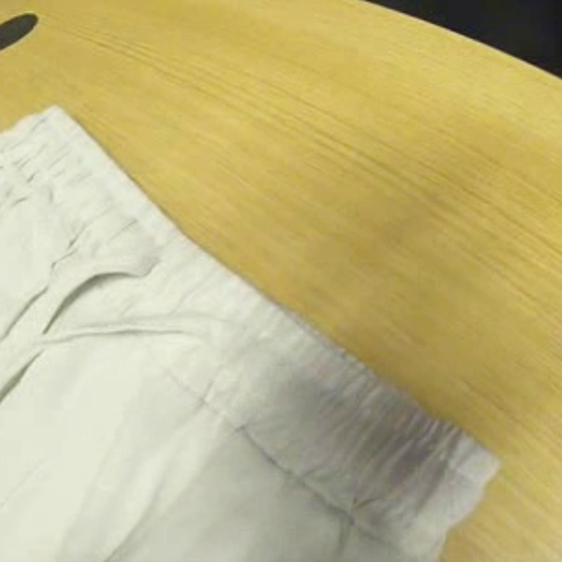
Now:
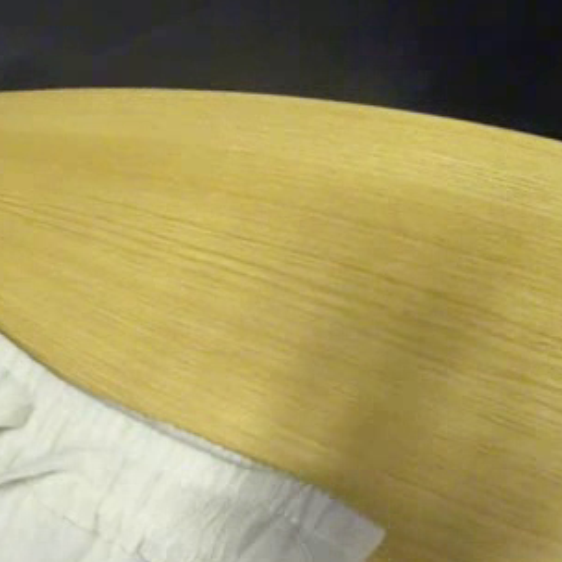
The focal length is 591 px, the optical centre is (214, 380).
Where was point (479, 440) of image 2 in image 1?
[549, 376]
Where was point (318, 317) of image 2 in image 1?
[436, 230]
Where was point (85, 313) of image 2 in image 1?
[208, 173]
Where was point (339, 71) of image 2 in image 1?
[473, 10]
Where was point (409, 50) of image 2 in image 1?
[548, 11]
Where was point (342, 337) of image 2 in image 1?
[453, 254]
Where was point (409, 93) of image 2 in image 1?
[534, 49]
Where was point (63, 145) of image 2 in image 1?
[208, 12]
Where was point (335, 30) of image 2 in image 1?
out of view
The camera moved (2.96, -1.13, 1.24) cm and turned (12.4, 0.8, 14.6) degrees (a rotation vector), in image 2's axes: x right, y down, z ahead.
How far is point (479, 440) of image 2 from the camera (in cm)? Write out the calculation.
Same point in image 1: (549, 376)
Lens distortion: too large to triangulate
Depth ≈ 15.6 cm
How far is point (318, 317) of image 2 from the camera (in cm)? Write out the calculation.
Same point in image 1: (436, 230)
Lens distortion: too large to triangulate
Depth ≈ 19.9 cm
